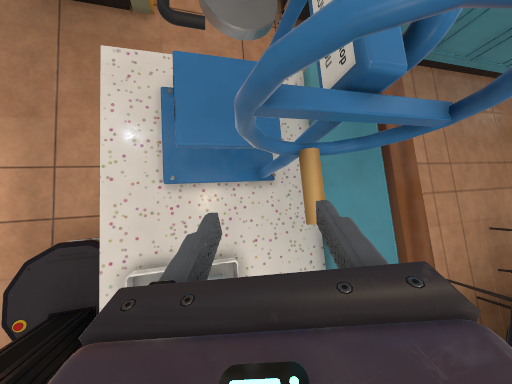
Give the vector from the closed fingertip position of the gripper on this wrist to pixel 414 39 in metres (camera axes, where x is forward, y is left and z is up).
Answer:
(0.006, -0.120, 0.144)

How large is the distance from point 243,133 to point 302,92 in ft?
0.189

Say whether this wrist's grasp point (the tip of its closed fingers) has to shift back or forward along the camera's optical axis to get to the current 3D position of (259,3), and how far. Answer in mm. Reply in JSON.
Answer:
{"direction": "forward", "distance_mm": 71}

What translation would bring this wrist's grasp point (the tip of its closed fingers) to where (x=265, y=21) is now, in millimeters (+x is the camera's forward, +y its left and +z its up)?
(70, -2, 212)

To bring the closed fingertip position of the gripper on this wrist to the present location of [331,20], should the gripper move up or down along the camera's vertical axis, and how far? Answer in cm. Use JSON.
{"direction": "up", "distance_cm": 9.0}

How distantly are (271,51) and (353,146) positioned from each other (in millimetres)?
193

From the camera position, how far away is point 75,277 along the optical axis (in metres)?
0.959

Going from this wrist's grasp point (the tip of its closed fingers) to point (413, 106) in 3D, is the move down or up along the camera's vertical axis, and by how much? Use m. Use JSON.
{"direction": "up", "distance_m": 0.094}

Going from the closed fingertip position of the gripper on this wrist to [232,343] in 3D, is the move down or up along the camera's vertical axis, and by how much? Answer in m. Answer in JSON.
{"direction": "down", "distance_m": 0.018}

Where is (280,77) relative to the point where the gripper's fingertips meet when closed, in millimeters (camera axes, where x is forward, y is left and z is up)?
(-53, -4, 80)

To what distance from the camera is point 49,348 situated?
0.676 meters

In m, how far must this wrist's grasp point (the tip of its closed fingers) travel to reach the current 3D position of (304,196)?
0.100

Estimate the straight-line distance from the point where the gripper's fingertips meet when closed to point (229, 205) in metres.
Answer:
0.451

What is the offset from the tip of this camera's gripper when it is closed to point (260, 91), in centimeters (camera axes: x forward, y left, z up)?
(-4.1, 0.6, 7.9)

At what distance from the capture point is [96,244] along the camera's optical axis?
100.1 cm

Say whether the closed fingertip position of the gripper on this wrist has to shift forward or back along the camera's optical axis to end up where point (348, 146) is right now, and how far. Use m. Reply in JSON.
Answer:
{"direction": "forward", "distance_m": 0.097}

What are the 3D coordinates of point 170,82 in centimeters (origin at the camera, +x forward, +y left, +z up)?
(60.6, 25.0, 32.0)

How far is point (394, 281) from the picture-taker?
64mm

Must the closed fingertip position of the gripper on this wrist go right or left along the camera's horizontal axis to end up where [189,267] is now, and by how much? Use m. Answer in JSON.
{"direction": "left", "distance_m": 0.042}
